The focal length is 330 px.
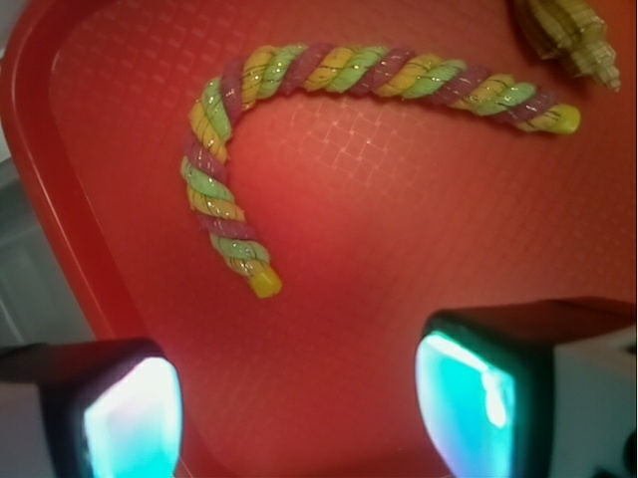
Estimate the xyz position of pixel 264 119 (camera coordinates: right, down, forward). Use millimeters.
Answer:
(-16, -53, 139)

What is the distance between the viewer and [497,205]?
0.15 metres

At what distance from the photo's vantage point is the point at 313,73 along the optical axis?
0.12m

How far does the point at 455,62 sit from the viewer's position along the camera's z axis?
0.12 metres

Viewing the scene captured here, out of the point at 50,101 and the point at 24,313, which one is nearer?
the point at 50,101

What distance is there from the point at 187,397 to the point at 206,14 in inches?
7.25

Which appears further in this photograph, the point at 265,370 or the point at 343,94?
the point at 265,370

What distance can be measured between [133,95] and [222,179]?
0.175 feet

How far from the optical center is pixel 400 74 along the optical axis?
124mm

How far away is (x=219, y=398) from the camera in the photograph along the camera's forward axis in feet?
0.57

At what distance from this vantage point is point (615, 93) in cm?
13.4

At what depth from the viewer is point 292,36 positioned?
130mm

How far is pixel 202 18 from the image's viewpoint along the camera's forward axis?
0.13m

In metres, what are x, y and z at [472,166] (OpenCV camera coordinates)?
(0.075, -0.034, 0.143)

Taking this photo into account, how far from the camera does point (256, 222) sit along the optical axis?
0.490 feet

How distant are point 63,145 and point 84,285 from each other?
6.3 centimetres

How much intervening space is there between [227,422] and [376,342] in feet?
0.31

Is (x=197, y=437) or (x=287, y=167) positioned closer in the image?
(x=287, y=167)

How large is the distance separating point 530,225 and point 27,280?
0.25 metres

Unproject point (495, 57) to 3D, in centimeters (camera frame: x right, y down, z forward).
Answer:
(8.2, -7.9, 13.1)

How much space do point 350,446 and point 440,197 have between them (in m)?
0.14
